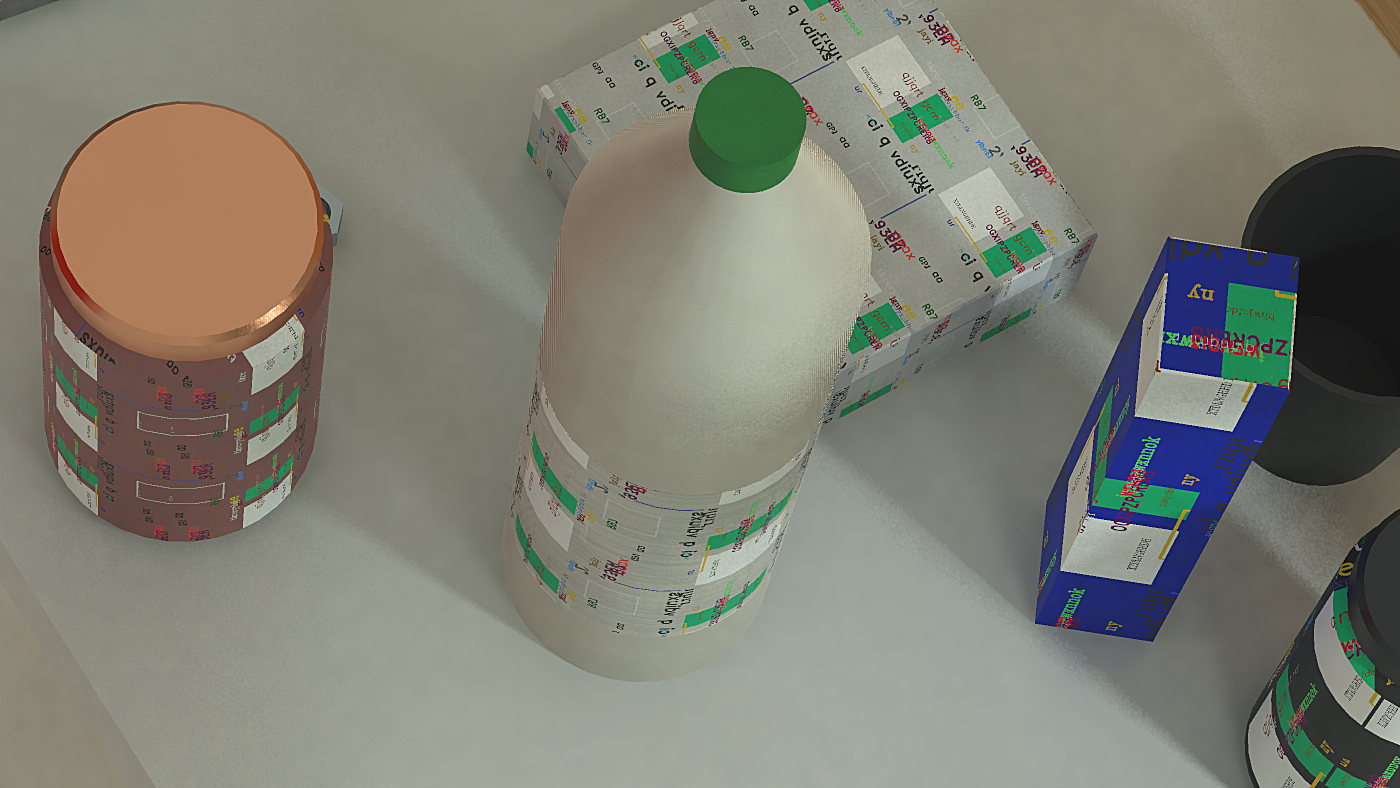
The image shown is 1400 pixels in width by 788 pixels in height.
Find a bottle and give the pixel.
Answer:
[681, 380]

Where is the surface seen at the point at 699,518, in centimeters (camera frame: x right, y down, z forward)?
(0.0, 3.7, 141.0)

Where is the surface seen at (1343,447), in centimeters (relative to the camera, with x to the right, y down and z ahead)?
(20.9, 1.7, 154.3)

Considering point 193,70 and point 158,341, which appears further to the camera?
point 193,70

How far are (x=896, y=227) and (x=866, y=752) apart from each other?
0.566 feet

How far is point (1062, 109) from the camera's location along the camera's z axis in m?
1.64

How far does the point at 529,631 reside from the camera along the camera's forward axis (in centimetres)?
153.6

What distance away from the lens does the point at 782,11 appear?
1588 millimetres

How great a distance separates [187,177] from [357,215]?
0.17 m

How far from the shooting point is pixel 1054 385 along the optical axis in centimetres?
159.4

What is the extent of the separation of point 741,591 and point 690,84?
0.607 ft

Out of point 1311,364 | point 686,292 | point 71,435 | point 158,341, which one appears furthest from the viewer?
point 1311,364

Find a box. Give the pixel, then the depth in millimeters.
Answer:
[1167,437], 1415 millimeters

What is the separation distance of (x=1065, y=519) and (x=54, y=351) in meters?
0.33

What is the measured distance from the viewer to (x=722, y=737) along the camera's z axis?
1.53 meters

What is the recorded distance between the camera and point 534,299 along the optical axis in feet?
5.20

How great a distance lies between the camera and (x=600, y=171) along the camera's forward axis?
4.371 ft

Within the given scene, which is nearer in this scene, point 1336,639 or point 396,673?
point 1336,639

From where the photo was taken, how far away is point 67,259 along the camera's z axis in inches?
55.34
